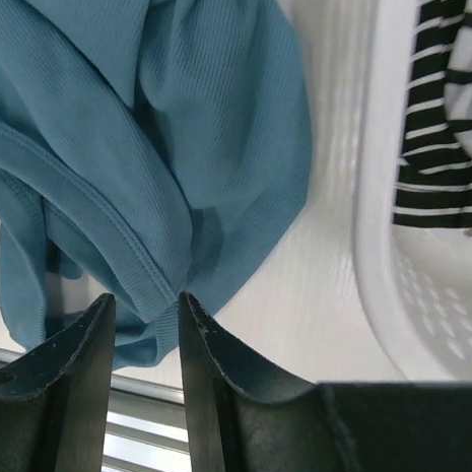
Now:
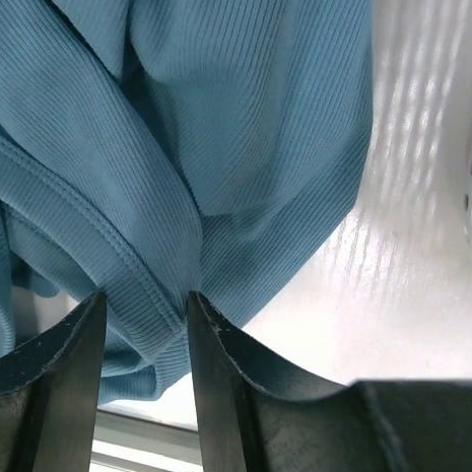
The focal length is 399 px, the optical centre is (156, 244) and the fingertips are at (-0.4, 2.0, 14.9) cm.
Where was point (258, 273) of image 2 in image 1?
[236, 256]
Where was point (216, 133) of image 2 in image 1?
[199, 147]
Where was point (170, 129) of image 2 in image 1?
[168, 144]
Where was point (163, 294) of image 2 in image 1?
[162, 275]
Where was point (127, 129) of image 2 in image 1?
[137, 145]
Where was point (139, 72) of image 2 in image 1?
[145, 104]
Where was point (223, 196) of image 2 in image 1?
[206, 194]
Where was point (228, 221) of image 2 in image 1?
[211, 214]
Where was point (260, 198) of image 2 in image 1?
[234, 196]
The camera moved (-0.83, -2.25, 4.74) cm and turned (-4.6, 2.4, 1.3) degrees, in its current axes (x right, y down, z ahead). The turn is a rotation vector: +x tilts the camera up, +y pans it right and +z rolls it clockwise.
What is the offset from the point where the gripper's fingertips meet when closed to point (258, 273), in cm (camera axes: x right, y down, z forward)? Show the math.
Match in image 1: (236, 256)
Lens distortion: small
With the camera's turn undone = (236, 256) rotated by (4.6, -2.4, -1.3) degrees = (219, 222)
Disparity in y = 222 - 273 = -51 px
Pixels from centre = 222 - 244 = -22 px
Depth = (focal length · move down - pixels from centre · move ahead) / disparity = (399 · (-2.25) - (-22) · 4.74) / (-51) = (-897.75 - (-104.28)) / (-51) = -793.47 / (-51) = 15.6 cm
Right of the camera = (x - centre x) · depth / focal length = (258 - 156) · 15.6 / 399 = 4.0 cm
Down from the camera = (y - centre y) · depth / focal length = (273 - 244) · 15.6 / 399 = 1.1 cm
From the fingertips = (right, down, depth) - fingertips = (4.0, 1.1, 15.6) - (-0.4, 2.0, 14.9) = (4.4, -0.9, 0.7) cm
Between the fingers? maybe
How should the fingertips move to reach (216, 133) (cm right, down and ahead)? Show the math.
Match in image 1: (199, 147)
Lens distortion: small
With the camera's turn undone = (199, 147) rotated by (4.6, -2.4, -1.3) degrees = (180, 112)
Disparity in x = 180 - 216 = -36 px
Pixels from centre = 180 - 156 = 24 px
Depth = (focal length · move right - pixels from centre · move ahead) / disparity = (399 · (-0.83) - 24 · 4.74) / (-36) = (-331.17 - 113.76) / (-36) = -444.93 / (-36) = 12.4 cm
Right of the camera = (x - centre x) · depth / focal length = (216 - 156) · 12.4 / 399 = 1.9 cm
Down from the camera = (y - centre y) · depth / focal length = (133 - 244) · 12.4 / 399 = -3.4 cm
From the fingertips = (right, down, depth) - fingertips = (1.9, -3.4, 12.4) - (-0.4, 2.0, 14.9) = (2.3, -5.4, -2.5) cm
Between the fingers? no
